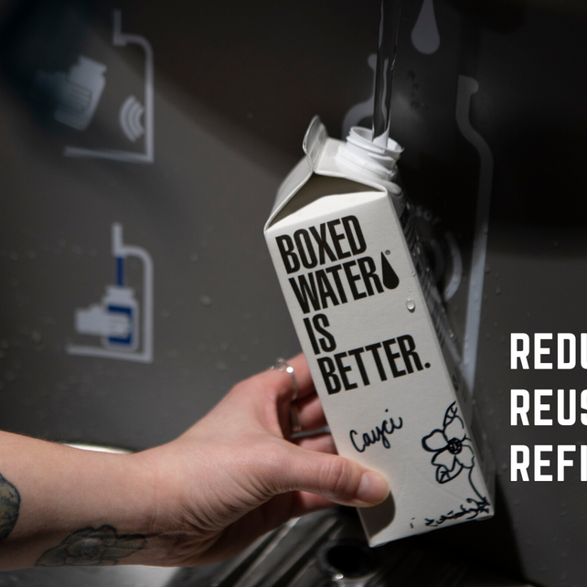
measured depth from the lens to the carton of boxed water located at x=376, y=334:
48 centimeters
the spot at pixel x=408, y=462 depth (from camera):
50 centimeters
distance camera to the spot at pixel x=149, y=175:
60 centimeters
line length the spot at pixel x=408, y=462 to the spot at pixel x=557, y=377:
10 centimeters
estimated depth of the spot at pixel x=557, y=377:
55 centimeters
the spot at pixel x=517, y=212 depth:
53 centimeters
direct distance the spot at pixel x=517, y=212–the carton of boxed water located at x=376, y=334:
10 centimeters
